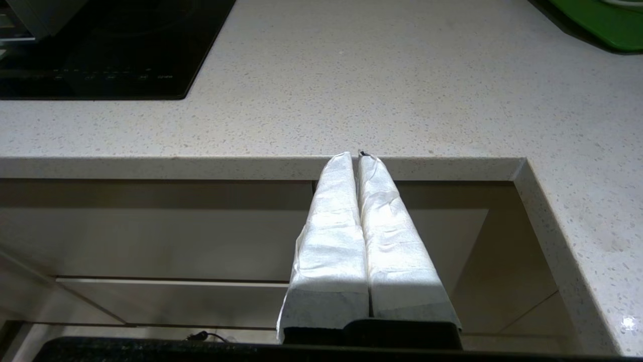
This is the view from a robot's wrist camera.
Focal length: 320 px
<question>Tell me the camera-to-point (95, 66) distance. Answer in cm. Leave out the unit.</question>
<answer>34.7</answer>
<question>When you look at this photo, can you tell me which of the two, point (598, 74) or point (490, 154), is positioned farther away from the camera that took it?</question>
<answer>point (598, 74)</answer>
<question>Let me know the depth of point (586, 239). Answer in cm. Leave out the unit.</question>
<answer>20.1</answer>
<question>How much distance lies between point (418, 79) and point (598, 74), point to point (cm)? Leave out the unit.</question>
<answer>17.1</answer>
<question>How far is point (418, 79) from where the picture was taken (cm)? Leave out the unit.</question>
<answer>30.5</answer>
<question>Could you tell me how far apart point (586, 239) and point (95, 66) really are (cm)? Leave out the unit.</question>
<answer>46.5</answer>
